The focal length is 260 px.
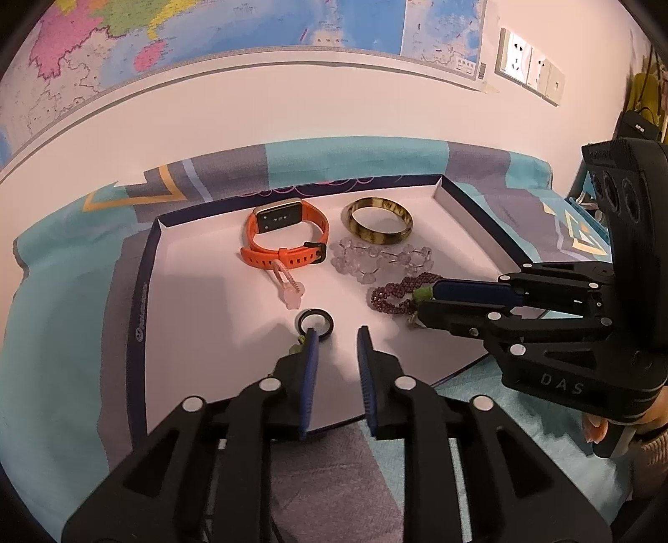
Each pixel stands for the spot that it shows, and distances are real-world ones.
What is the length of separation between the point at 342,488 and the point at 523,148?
23.44 inches

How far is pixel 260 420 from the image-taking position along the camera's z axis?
0.203 ft

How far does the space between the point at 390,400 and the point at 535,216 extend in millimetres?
372

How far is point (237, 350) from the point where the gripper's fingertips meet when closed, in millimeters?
62

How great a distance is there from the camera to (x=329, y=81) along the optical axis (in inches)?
8.94

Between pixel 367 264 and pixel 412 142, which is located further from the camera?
pixel 412 142

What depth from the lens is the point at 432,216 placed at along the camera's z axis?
252 mm

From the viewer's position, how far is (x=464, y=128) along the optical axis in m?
0.316

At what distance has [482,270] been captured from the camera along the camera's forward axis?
0.206 m

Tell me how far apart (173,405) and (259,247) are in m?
0.121

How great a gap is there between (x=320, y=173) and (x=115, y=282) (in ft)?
0.803

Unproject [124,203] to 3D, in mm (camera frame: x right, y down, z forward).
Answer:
(-243, -76, 212)

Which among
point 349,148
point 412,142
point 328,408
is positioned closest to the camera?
point 328,408

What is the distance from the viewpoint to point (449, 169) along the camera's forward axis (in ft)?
1.106

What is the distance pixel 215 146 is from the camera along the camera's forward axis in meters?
0.238

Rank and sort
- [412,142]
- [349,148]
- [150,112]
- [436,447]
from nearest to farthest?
1. [436,447]
2. [150,112]
3. [349,148]
4. [412,142]

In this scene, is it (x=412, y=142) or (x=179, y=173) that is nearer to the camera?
(x=179, y=173)

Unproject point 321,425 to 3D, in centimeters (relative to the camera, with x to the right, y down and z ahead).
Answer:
(-0.8, 8.2, 11.8)

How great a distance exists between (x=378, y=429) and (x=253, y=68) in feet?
0.974

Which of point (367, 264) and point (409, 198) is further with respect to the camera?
point (409, 198)

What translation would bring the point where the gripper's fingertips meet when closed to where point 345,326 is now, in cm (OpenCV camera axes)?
(0.6, 0.1, 3.0)

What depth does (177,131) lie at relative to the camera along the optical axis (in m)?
0.207

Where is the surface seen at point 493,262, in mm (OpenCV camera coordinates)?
(151, -8, 215)

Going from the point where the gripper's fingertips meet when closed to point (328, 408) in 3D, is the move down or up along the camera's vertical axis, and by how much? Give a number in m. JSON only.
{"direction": "down", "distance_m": 0.041}

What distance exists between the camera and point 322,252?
0.190 m

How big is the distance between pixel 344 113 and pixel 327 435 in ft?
1.008

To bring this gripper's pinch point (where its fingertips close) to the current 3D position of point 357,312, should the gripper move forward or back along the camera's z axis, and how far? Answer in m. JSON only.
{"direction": "forward", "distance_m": 0.038}
